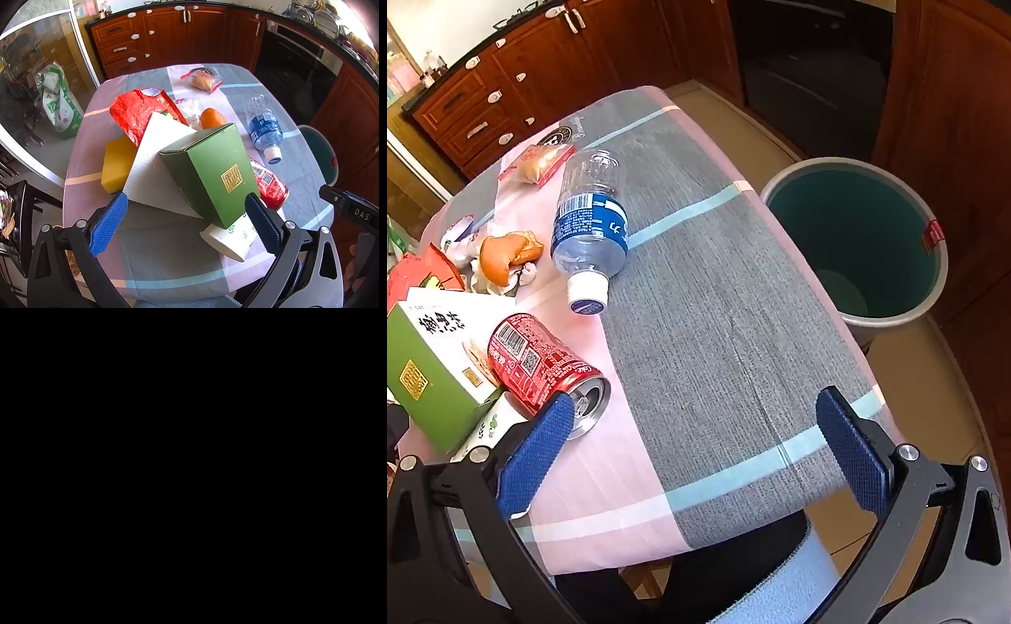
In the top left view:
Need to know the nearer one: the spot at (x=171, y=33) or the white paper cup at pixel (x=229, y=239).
white paper cup at pixel (x=229, y=239)
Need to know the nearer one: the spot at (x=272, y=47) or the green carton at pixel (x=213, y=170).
green carton at pixel (x=213, y=170)
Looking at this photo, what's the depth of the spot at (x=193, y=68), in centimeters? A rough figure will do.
46
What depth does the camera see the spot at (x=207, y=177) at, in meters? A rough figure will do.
0.12
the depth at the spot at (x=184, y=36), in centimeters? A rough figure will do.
99
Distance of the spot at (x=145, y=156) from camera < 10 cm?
no
